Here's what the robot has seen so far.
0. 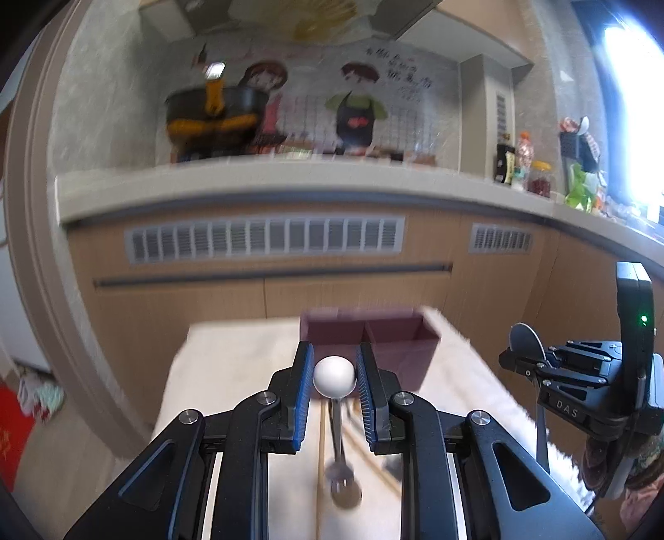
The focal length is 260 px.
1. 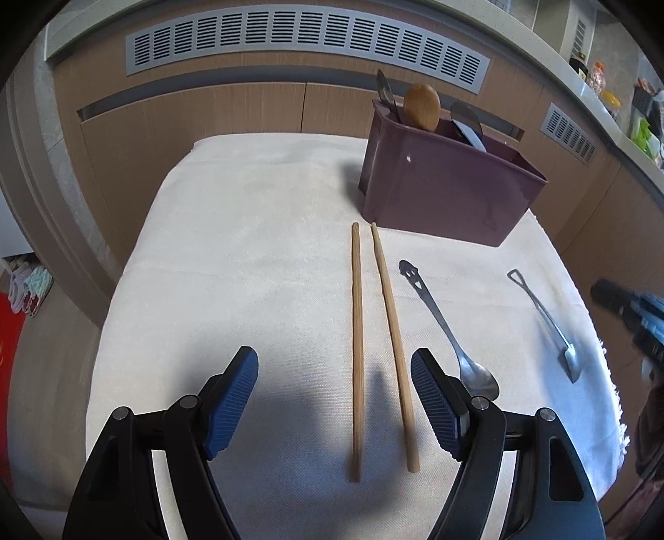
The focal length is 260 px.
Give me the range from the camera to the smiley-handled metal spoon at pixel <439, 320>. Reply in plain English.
Estimated at 0.184 m.
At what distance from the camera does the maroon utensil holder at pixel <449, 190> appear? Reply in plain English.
About 0.203 m.
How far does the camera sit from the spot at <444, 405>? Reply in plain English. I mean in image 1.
Its depth is about 0.073 m.
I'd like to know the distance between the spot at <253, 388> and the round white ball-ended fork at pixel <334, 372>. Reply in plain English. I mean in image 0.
I'd say 0.291 m.
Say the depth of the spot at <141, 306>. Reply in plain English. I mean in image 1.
Roughly 0.154 m from the viewpoint.
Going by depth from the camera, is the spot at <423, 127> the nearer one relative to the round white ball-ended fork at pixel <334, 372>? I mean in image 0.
No.
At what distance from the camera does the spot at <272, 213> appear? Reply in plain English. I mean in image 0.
The depth is 0.457 m.
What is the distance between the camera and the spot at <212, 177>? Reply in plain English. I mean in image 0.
That's 0.387 m.
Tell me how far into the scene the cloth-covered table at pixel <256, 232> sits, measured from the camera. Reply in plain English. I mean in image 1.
About 0.215 m from the camera.
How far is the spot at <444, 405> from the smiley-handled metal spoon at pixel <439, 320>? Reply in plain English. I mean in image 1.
~0.120 m
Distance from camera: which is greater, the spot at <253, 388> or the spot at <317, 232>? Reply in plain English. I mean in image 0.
The spot at <317, 232> is farther.
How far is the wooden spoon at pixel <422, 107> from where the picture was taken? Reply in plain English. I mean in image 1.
0.149 m from the camera.
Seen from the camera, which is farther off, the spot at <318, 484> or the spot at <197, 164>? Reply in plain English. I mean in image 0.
The spot at <197, 164> is further away.
